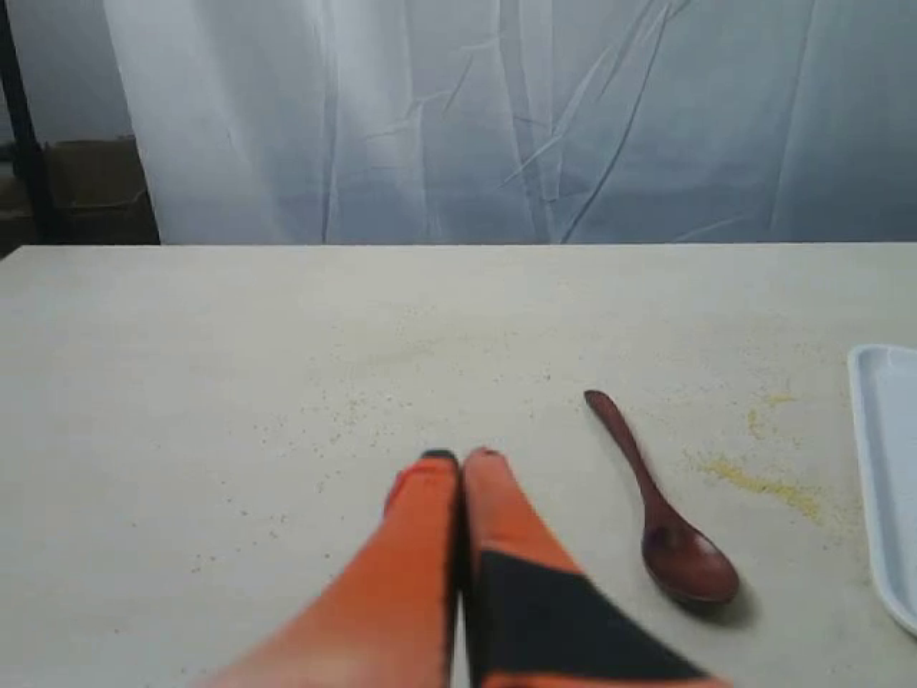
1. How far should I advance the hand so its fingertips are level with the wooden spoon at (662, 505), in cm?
About 21.0 centimeters.
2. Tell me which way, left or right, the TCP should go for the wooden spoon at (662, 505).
Right.
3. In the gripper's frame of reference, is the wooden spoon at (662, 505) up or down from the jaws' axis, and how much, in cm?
15.2 centimeters down.
